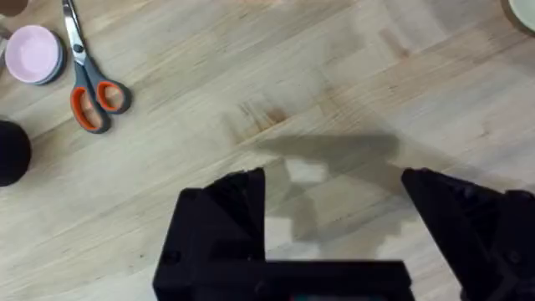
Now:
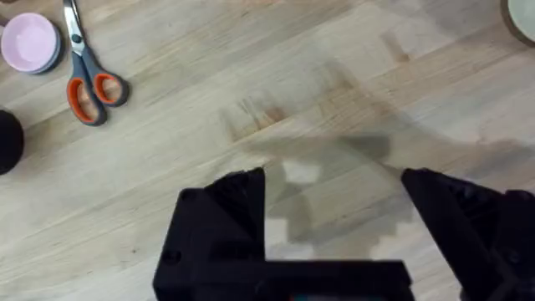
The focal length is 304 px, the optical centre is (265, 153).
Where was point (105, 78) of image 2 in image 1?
[107, 86]
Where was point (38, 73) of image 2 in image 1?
[42, 83]
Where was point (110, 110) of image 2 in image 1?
[114, 117]
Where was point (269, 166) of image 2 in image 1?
[271, 167]
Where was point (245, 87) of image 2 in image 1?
[245, 89]
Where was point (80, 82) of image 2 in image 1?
[83, 91]
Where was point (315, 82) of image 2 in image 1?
[315, 81]
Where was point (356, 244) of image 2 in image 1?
[361, 242]
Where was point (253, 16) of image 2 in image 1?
[251, 18]
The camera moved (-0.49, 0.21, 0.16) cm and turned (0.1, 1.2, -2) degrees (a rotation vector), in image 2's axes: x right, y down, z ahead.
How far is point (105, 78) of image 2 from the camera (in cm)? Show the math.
In image 1: (107, 86)
Lens distortion: small
With the camera's turn undone = (107, 86) rotated by (-0.1, -1.2, 2) degrees = (101, 80)
Parallax in x = 101 − 105 = -4 px, too small to triangulate
Depth by eye ≈ 40.3 cm
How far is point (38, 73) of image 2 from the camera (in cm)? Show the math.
In image 1: (42, 83)
Lens distortion: small
With the camera's turn undone = (42, 83) rotated by (-0.1, -1.2, 2) degrees = (35, 74)
Parallax in x = 35 − 38 = -3 px, too small to triangulate
Depth by eye ≈ 42.2 cm
